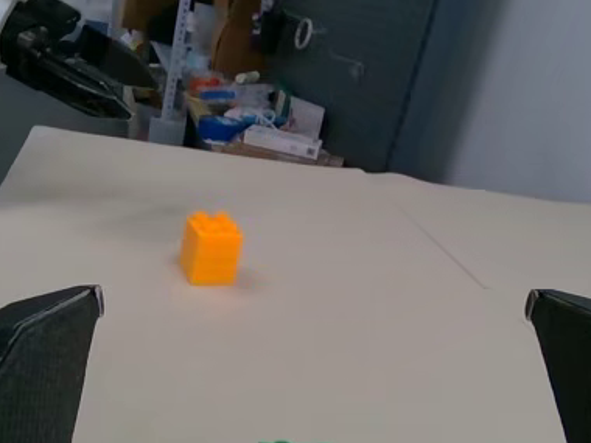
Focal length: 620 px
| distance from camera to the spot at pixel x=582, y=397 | 3.3 inches. |
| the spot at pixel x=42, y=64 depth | 16.6 inches. |
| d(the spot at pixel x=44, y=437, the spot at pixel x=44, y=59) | 15.7 inches. |
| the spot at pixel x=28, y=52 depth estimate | 16.4 inches. |
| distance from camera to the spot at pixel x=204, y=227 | 15.6 inches. |
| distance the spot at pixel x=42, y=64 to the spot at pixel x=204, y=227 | 6.4 inches. |
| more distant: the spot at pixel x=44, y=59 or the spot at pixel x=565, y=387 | The spot at pixel x=44, y=59. |
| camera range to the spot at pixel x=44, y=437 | 2.9 inches. |
